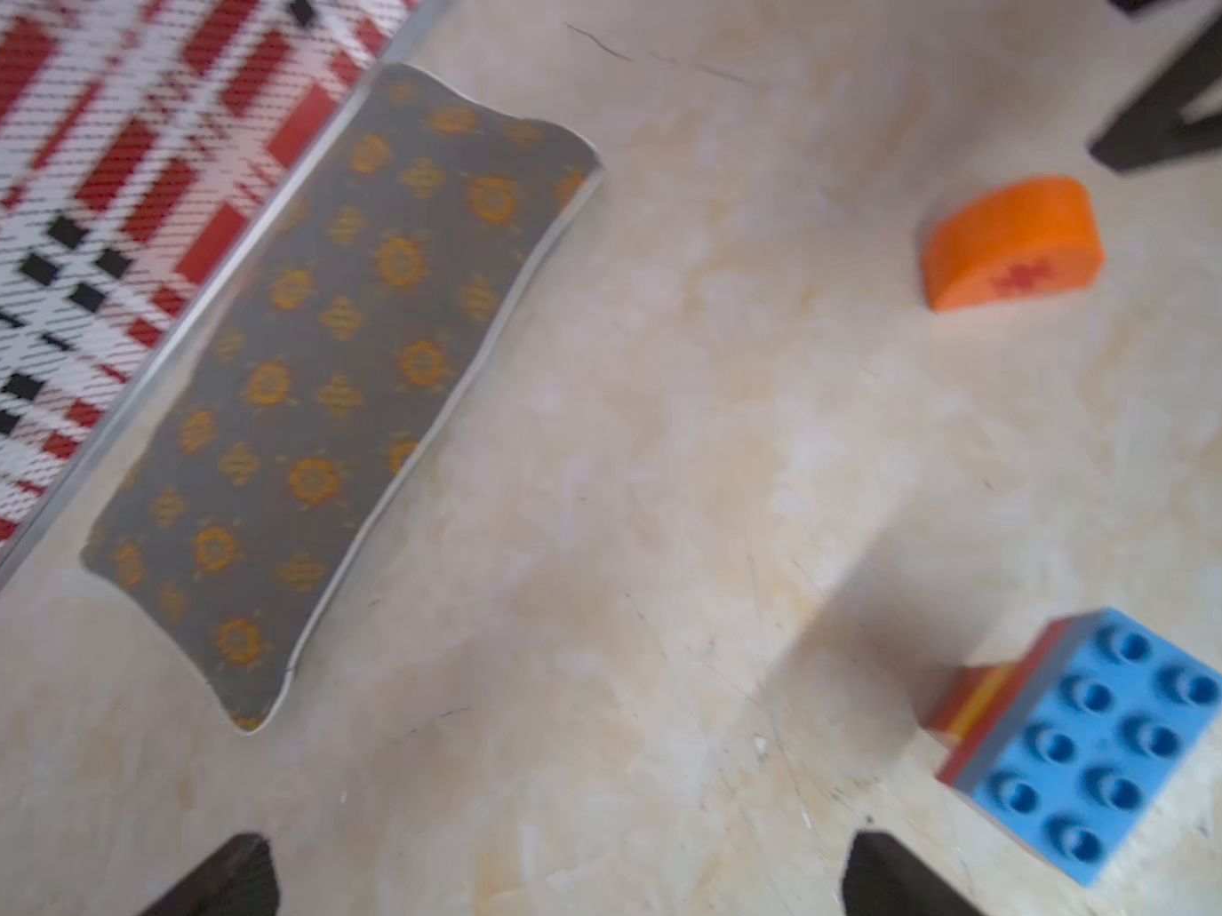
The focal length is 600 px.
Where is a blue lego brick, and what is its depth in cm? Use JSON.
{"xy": [1117, 704], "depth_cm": 16.0}
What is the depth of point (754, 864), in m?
0.26
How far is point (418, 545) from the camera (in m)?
0.35
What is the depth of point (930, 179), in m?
0.31
